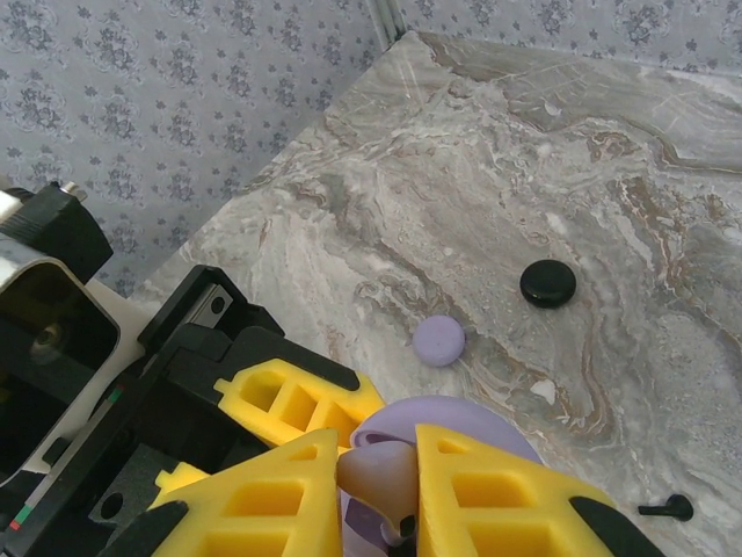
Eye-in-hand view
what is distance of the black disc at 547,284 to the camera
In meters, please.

0.411 meters

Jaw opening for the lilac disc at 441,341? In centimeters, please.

4.8 centimeters

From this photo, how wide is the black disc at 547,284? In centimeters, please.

4.9 centimeters

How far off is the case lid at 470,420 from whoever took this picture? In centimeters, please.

10.2 centimeters

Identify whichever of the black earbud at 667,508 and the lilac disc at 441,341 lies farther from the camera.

the lilac disc

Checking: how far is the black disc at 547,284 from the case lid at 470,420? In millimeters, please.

339 millimeters

